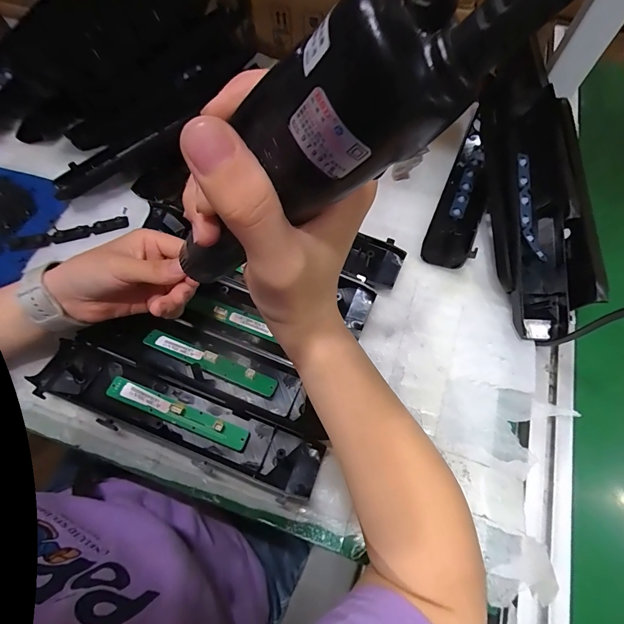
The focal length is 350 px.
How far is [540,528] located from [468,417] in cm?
10.5

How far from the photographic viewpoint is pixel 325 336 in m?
0.18

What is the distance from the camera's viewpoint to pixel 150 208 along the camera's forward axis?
1.333ft

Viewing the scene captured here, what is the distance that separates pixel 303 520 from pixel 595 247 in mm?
384

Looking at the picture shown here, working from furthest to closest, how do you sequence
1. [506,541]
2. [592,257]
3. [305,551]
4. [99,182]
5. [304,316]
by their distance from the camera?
[305,551] → [99,182] → [592,257] → [506,541] → [304,316]

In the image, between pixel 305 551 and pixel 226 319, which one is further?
pixel 305 551

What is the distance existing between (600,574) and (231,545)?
563 millimetres

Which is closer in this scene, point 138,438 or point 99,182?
point 138,438

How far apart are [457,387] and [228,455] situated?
226mm

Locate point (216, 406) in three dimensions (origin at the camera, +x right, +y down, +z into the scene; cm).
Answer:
(-9.0, 8.9, 33.0)

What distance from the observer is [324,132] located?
0.297 ft

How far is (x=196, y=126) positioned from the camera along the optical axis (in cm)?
10.2

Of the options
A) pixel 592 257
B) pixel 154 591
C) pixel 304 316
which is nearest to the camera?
pixel 304 316

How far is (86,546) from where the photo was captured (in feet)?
0.86

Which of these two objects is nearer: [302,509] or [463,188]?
[302,509]

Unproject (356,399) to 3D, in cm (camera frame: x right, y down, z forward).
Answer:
(2.5, 5.0, 20.2)

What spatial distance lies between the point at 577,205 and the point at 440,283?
15.8 centimetres

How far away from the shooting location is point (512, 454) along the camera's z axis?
316 millimetres

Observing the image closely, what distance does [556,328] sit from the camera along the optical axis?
1.156ft

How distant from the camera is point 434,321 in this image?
37.1 centimetres

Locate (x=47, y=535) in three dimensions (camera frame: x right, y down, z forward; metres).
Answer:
(-0.192, 0.163, 0.255)

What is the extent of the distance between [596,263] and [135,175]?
51.3 centimetres

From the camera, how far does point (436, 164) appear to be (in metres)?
0.45
